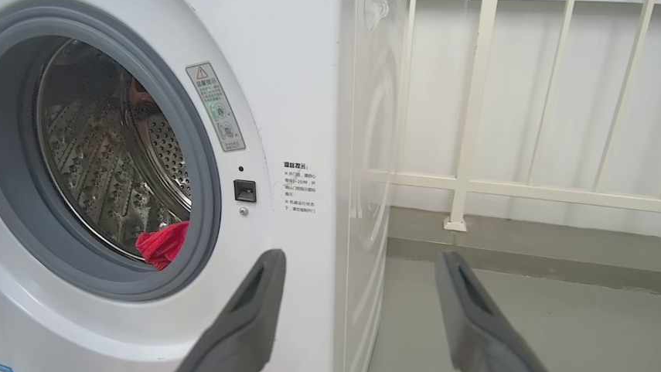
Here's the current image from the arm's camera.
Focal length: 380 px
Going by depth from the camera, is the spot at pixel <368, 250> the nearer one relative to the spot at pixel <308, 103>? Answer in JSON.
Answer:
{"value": false}
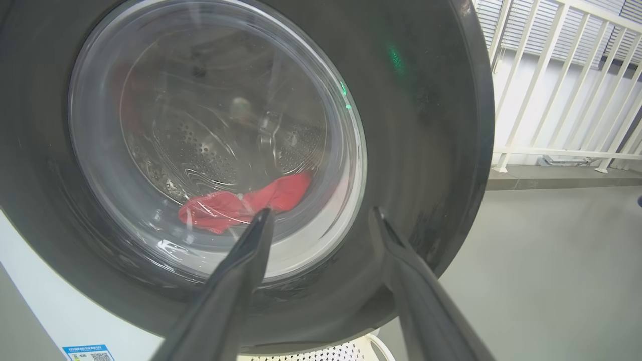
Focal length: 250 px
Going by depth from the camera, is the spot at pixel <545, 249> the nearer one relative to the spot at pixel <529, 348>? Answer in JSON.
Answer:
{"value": false}
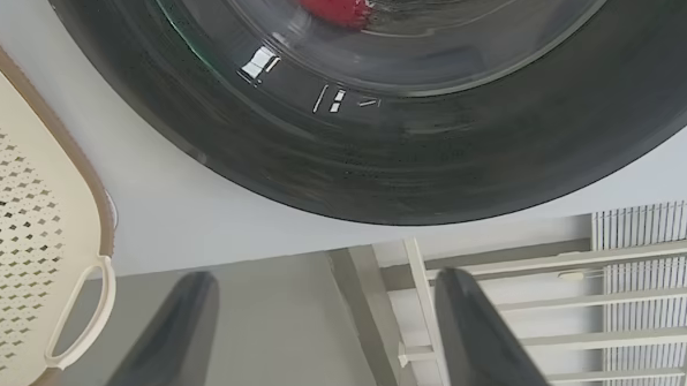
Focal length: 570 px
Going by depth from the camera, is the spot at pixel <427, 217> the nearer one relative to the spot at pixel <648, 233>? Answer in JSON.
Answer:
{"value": true}
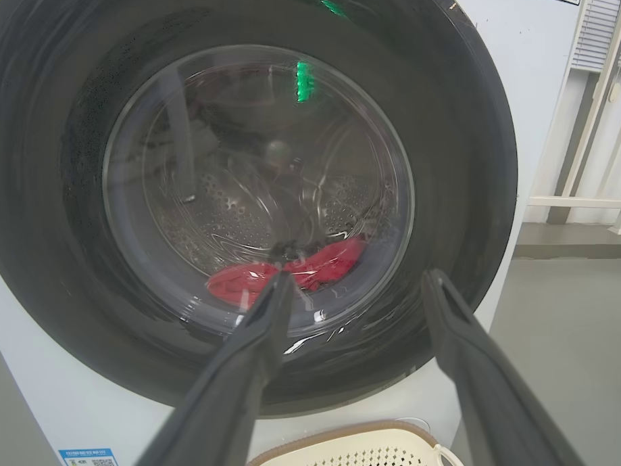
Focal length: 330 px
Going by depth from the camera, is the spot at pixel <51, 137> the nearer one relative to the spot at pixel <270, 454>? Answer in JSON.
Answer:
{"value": true}
